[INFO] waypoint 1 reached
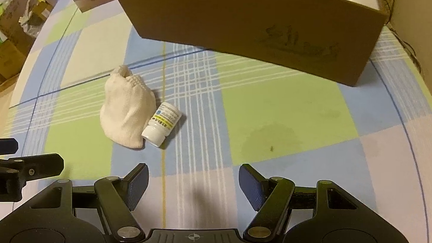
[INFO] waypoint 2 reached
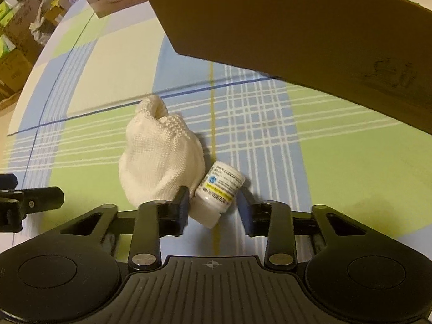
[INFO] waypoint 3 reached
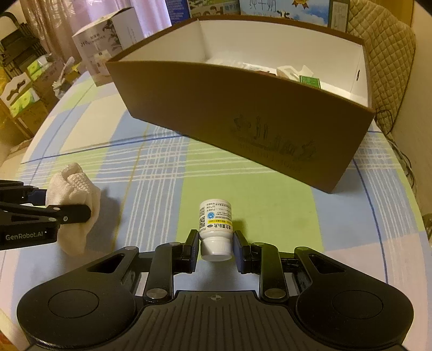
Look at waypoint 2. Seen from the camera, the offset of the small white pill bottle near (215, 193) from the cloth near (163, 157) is 3.7 cm to the right, 2.6 cm down and 0.2 cm back.
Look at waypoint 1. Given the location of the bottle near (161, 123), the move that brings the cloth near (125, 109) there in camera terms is 4.3 cm to the right, 1.5 cm down and 0.6 cm back.
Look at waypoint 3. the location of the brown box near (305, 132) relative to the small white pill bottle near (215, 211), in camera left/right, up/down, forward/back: 7.7 cm to the right, 6.4 cm up and 1.4 cm forward
